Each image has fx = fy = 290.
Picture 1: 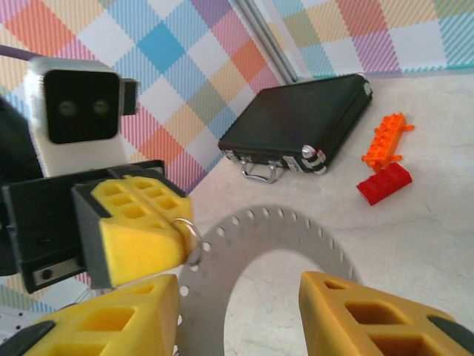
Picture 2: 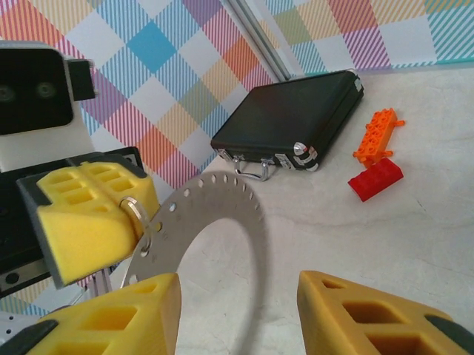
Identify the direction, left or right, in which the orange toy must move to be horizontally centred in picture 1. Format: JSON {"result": "left"}
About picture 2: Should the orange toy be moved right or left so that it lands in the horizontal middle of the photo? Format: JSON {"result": "left"}
